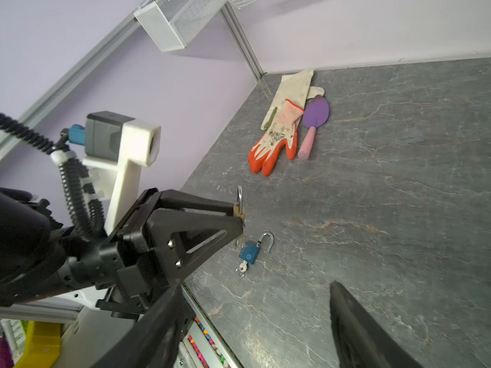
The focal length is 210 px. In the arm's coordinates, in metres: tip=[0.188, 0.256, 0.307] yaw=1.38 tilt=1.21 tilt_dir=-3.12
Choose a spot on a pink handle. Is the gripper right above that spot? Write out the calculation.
Pink handle: at (309, 141)
Where the gripper would land: (357, 337)
Error right in the picture ≈ 0.005 m (measured parallel to the ground, though from here the point appears left of the landing spot)
Error up in the picture ≈ 0.358 m
Picture right, in the arm's axes = (cos(yaw), sin(yaw)) = (cos(1.38), sin(1.38)) = (0.190, 0.982)
Picture up, in the arm's axes = (-sin(yaw), cos(yaw)) = (-0.982, 0.190)
Move = error right · picture right + error up · picture up = 0.005 · (0.190, 0.982) + 0.358 · (-0.982, 0.190) = (-0.351, 0.073) m
Goal = tip + move = (0.188, 0.256) + (-0.351, 0.073) = (-0.163, 0.329) m
Distance to move = √((-0.351)² + 0.073²) = 0.359 m
Lined up (within 0.02 m)? 0.359 ≥ 0.02, so no
